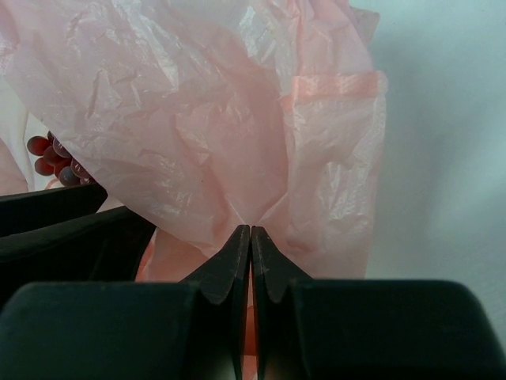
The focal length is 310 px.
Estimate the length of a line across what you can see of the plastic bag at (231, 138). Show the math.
True size ≈ 13.0 cm
Edge pixels: (58, 138), (382, 138)
Size in the image = 382 - 58 = 324 px
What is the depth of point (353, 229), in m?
0.117
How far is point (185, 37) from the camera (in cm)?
14.5
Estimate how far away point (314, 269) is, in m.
0.125
